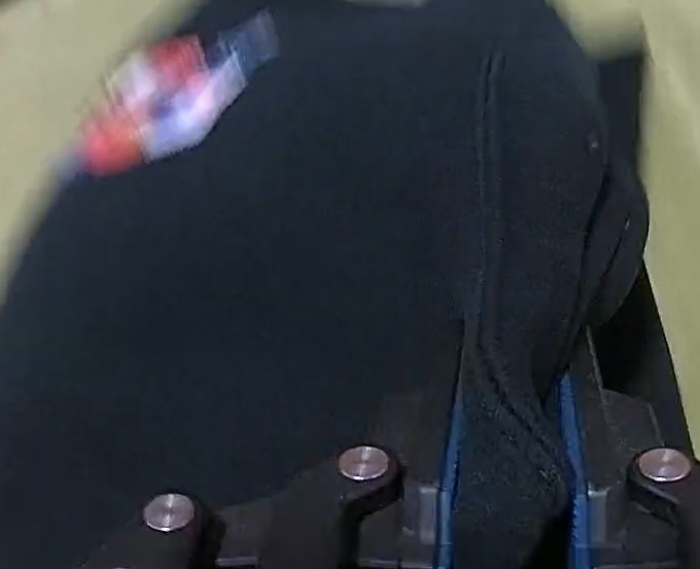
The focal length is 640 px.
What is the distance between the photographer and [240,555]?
0.076 metres

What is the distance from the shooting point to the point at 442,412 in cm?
9.0

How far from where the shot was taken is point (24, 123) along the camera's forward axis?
43.8 cm

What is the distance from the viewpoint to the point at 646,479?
0.074m

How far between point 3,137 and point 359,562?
481mm

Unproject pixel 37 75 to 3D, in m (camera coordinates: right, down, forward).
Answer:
(-0.286, -0.165, 0.493)

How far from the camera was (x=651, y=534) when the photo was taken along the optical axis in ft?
0.229

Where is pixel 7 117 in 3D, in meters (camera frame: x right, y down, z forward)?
(-0.291, -0.120, 0.460)

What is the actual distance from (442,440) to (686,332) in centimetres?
13.5

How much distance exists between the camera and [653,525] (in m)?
0.071

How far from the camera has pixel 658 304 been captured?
19.2cm

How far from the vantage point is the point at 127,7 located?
516 millimetres

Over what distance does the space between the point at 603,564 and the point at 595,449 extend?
2.0cm

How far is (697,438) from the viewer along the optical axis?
163 mm

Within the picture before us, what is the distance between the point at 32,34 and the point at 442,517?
2.201 feet

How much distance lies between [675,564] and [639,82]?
242 mm

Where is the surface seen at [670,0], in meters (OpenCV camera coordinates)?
(0.169, -0.153, 0.286)
